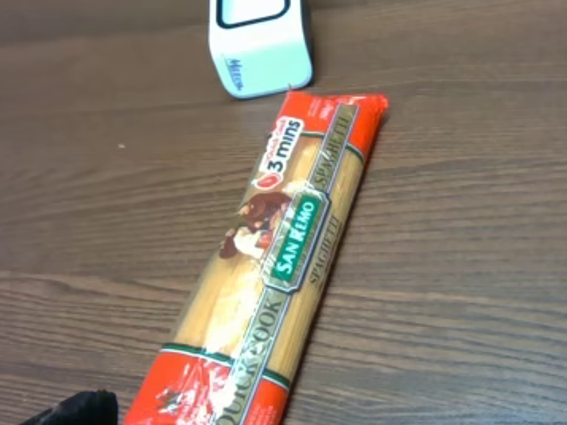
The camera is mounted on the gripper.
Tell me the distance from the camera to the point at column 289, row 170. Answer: 36.9 centimetres
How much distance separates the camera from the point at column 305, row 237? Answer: 33.5 centimetres
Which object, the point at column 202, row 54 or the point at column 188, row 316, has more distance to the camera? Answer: The point at column 202, row 54
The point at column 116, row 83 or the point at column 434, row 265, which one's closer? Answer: The point at column 434, row 265
